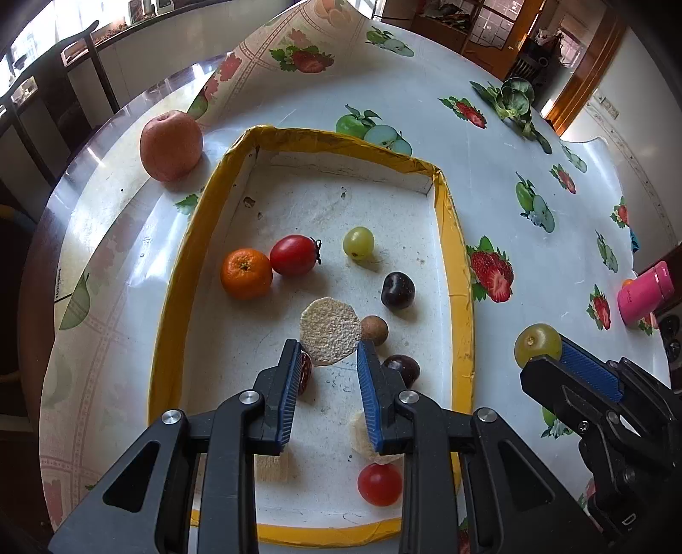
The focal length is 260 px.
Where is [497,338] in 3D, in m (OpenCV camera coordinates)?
(0.153, 0.053, 0.199)

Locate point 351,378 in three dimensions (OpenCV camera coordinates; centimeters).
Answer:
(1.6, 6.7, 17.0)

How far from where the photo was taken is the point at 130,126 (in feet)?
1.00

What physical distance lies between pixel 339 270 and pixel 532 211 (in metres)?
0.30

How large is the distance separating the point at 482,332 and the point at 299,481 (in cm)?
18.9

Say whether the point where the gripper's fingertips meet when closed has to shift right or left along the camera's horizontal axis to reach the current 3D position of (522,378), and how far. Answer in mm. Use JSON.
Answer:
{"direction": "right", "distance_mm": 80}

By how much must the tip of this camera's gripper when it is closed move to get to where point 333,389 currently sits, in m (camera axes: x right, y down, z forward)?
(0.004, 0.039, 0.035)

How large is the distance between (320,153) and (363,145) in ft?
0.13

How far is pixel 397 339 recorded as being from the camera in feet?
0.61

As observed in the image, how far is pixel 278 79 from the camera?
0.27m

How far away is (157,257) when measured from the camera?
191 mm

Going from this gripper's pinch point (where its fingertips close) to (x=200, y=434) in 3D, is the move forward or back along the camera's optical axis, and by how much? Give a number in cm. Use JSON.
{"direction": "back", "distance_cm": 6.7}

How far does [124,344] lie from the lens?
15.8cm

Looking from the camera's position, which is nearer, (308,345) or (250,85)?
(308,345)

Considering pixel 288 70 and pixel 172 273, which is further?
pixel 288 70

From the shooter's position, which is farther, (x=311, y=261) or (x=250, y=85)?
(x=250, y=85)

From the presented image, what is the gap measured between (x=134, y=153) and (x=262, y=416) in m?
0.41

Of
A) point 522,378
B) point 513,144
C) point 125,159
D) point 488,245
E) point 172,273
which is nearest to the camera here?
point 522,378

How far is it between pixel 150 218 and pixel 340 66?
1.056ft

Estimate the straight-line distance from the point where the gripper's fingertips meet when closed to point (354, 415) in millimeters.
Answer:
66

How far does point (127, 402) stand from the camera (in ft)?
0.46

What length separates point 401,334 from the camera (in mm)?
188

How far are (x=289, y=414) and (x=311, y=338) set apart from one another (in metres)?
0.04

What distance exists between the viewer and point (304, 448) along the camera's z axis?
0.479ft

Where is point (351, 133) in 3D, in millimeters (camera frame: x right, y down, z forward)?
(27, -167, 266)

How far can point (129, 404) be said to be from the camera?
0.14m

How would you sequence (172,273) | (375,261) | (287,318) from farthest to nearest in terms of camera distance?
(375,261) > (287,318) > (172,273)
